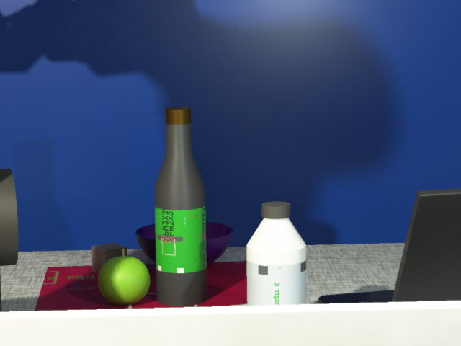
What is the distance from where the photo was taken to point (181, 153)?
4.923 ft

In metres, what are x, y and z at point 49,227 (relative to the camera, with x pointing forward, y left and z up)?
(2.016, 0.284, -0.085)

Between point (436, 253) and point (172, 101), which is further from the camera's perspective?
point (172, 101)

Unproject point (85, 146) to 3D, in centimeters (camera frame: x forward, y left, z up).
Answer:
(199.8, 22.6, 4.1)

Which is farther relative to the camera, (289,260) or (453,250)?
(289,260)

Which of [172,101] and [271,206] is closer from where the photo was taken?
[271,206]

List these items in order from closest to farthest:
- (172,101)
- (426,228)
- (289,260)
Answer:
(426,228)
(289,260)
(172,101)

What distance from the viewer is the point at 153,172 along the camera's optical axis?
200.9 cm

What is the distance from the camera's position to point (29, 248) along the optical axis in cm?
202.0

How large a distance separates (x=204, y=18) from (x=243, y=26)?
0.061 meters

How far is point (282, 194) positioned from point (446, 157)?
267 millimetres

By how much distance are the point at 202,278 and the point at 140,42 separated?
22.29 inches

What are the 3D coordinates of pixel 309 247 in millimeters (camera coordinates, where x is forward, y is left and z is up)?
(1818, -112, -105)

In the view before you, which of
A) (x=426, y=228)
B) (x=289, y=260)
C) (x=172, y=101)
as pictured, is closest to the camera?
(x=426, y=228)

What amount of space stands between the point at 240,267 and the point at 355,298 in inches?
9.71

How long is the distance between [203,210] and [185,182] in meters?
0.045

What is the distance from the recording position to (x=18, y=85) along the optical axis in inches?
77.87

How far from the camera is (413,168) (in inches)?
79.73

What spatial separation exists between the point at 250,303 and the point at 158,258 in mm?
192

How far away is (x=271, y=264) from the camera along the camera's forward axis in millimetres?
1340

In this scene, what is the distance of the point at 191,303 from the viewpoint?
4.978 feet

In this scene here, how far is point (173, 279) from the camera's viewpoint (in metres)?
1.511

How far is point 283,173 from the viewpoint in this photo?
201.8 cm
